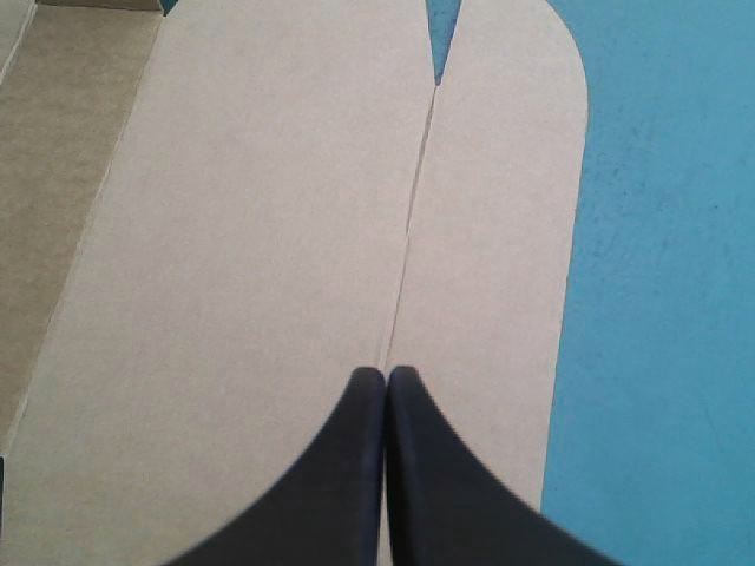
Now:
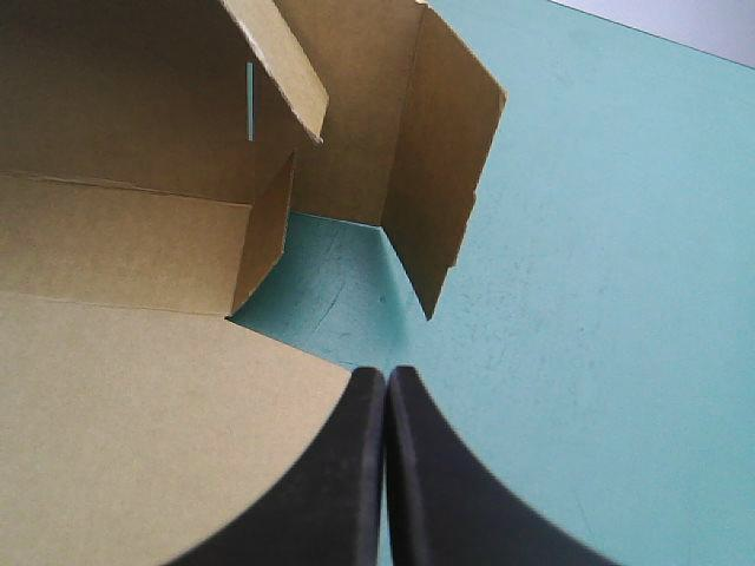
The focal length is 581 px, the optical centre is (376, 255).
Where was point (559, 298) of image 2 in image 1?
[688, 170]
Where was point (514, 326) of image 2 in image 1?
[630, 204]
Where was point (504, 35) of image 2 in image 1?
out of view
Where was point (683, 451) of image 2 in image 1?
out of view
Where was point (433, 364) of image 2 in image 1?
[530, 252]
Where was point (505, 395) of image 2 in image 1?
[617, 286]
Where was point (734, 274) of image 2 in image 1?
out of view
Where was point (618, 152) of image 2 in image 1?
out of view
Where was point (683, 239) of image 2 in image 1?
out of view
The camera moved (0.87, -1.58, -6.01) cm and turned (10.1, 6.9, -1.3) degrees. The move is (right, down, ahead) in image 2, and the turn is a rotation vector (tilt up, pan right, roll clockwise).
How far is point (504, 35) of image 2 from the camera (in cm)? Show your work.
In image 1: out of view, so can't triangulate
Depth by eye ≈ 58.8 cm
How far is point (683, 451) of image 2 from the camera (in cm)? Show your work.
In image 1: out of view, so can't triangulate
Depth by eye ≈ 42.9 cm
